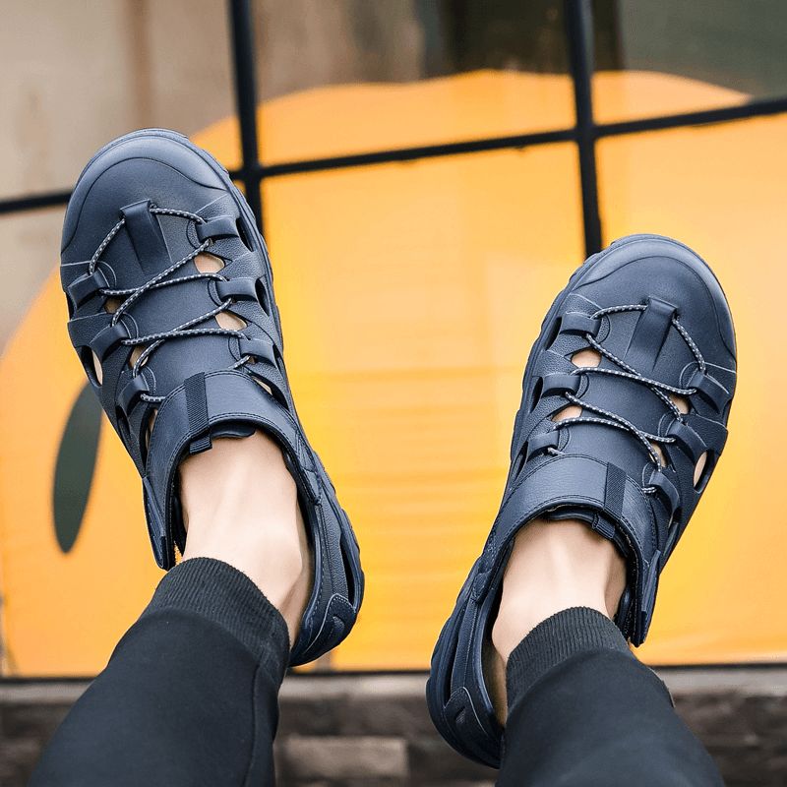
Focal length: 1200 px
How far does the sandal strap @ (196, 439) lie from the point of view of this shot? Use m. 0.650 meters.
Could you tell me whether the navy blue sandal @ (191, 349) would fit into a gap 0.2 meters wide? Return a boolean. True
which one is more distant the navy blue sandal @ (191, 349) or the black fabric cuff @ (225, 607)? The navy blue sandal.
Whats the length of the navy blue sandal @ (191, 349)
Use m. 0.330 meters.
